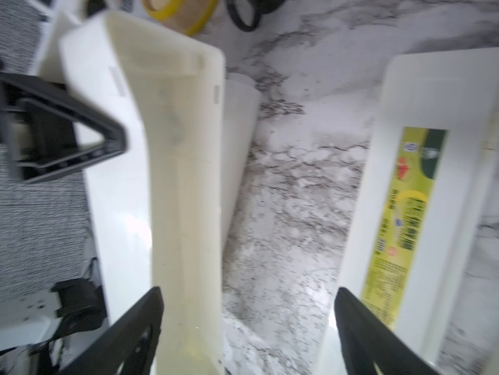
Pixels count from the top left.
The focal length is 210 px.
need the TCP aimed at the yellow label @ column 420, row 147, camera frame up or down?
up
How much further along its pointing direction must the tool tip go to reach the level of the yellow label?
approximately 0.140 metres
Test item: indicate whether the yellow label is located left or right of the gripper.
right
